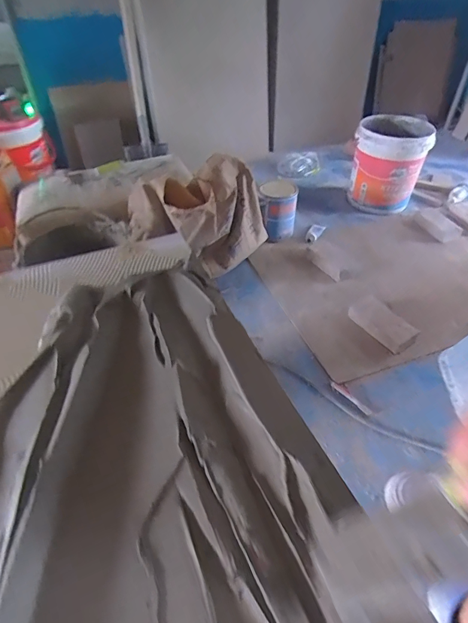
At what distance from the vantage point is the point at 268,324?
1.220m

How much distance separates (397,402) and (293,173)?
1.281m

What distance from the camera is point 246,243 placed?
1344 millimetres

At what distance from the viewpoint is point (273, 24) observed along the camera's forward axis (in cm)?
192.8

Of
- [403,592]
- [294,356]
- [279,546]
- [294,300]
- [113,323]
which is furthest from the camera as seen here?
[294,300]

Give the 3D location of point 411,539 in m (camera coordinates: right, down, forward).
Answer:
(0.184, 0.236, 0.392)

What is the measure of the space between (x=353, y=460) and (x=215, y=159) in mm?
945

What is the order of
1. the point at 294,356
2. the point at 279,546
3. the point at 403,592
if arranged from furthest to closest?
the point at 294,356
the point at 279,546
the point at 403,592

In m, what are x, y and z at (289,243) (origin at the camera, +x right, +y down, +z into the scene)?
(0.212, -0.263, 1.451)

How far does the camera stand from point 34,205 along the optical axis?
121.2 cm

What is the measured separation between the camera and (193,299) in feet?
2.402

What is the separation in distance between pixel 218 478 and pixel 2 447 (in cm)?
29.3

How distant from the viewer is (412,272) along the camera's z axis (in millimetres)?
1389

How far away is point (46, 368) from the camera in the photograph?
0.606m

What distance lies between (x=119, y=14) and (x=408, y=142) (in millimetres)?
1694

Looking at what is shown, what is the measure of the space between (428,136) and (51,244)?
4.571 feet

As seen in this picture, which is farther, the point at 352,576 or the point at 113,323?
the point at 113,323

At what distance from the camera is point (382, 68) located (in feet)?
7.013

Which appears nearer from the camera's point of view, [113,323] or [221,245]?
[113,323]

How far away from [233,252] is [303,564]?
3.373 feet

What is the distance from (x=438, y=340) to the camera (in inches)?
43.07

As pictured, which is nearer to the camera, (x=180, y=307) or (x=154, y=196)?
(x=180, y=307)

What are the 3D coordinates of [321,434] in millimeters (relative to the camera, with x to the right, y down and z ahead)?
(214, 302, 931)
